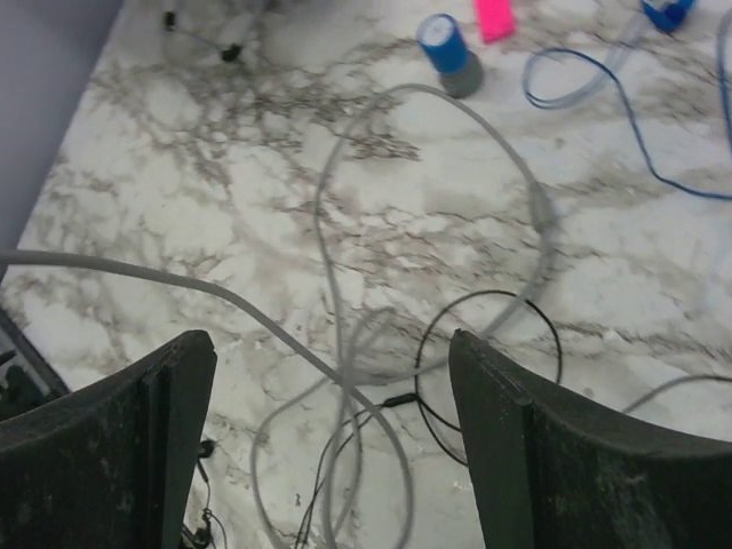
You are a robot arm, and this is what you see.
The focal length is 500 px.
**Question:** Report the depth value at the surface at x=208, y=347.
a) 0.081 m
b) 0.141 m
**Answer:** b

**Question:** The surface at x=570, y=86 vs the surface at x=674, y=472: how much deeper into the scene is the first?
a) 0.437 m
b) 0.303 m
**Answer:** b

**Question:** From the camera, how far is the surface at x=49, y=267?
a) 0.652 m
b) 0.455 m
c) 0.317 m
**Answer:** a

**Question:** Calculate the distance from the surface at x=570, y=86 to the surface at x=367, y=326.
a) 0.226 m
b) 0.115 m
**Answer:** a

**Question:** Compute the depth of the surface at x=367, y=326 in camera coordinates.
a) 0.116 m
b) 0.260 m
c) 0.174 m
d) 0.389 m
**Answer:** d

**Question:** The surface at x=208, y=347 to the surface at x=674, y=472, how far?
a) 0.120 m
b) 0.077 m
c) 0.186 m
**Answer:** a

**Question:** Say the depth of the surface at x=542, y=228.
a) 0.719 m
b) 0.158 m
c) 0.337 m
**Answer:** c

